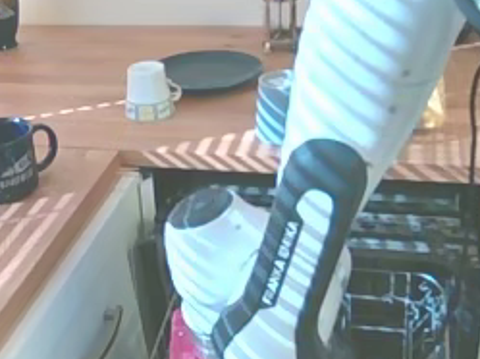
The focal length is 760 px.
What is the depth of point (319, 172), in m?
0.597
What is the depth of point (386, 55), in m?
0.579
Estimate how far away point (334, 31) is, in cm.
59.9
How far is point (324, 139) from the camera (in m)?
0.597
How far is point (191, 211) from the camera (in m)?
0.742
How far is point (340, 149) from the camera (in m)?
0.586
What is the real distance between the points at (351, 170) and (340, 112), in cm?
4.6
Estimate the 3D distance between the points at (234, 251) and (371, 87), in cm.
22.8
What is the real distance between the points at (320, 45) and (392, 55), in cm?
5.9
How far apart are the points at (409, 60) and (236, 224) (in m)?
0.238
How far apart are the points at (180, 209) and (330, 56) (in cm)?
23.5
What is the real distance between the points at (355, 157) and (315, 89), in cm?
6.8
